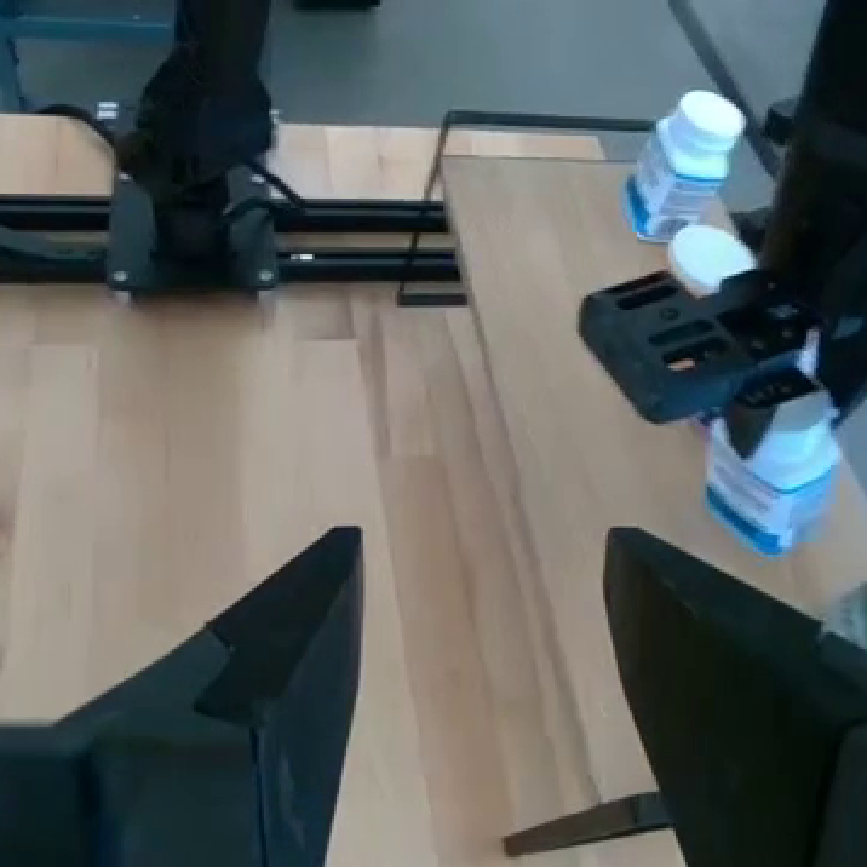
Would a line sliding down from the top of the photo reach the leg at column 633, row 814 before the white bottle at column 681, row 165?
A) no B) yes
A)
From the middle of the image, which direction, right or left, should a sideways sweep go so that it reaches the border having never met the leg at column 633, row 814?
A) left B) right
A)
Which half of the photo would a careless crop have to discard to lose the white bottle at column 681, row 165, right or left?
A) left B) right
B)
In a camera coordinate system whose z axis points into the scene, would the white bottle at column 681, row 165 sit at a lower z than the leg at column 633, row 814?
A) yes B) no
B)
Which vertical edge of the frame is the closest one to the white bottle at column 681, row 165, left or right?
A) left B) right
B)
